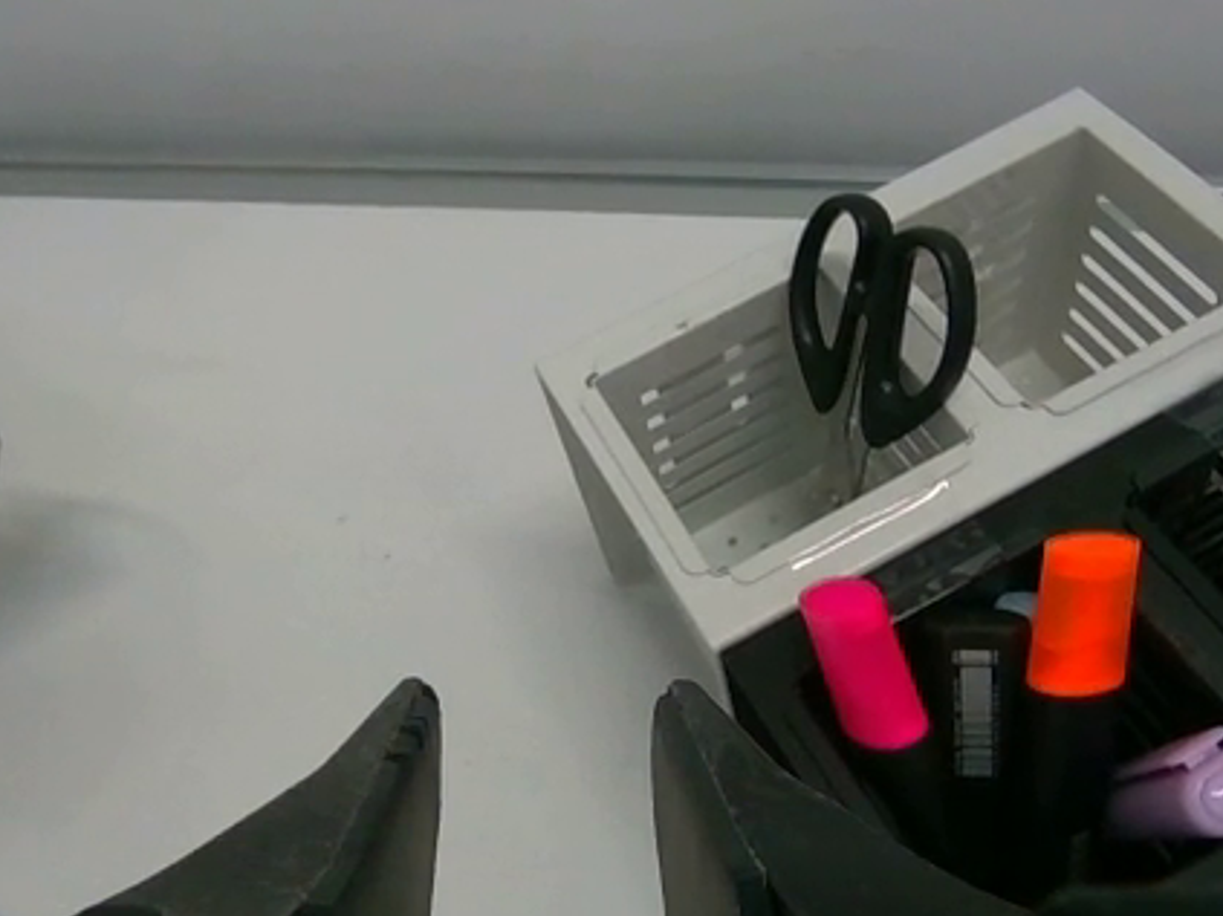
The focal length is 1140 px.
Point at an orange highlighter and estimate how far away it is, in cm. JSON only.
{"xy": [1088, 567], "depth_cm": 23.5}
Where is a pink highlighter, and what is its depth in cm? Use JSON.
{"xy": [871, 683], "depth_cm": 23.8}
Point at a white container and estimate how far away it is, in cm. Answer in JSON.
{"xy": [1129, 284], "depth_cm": 34.6}
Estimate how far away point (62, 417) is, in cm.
54.4
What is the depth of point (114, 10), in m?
0.626
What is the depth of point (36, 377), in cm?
56.3
